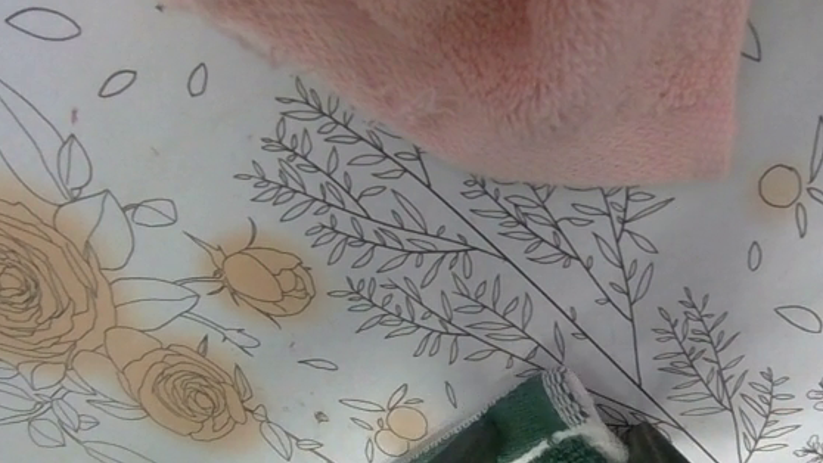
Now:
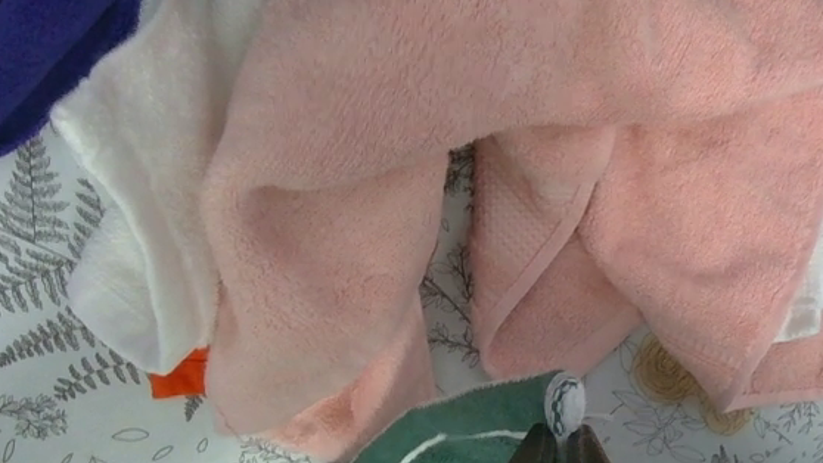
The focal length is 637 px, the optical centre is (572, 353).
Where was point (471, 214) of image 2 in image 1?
out of view
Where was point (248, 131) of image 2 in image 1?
out of view
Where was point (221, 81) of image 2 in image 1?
out of view
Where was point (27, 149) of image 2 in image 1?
out of view
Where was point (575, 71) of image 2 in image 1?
out of view
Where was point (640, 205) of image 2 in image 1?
out of view
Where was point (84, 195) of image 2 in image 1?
out of view
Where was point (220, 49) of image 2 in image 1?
out of view
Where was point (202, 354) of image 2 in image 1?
out of view
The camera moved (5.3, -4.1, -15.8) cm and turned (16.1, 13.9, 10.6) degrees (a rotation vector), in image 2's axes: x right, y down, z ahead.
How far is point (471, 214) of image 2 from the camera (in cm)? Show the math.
Same point in image 1: out of view, so can't triangulate
Depth by eye: about 26.7 cm
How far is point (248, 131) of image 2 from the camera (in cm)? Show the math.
Same point in image 1: out of view, so can't triangulate
Depth by eye: about 15.6 cm
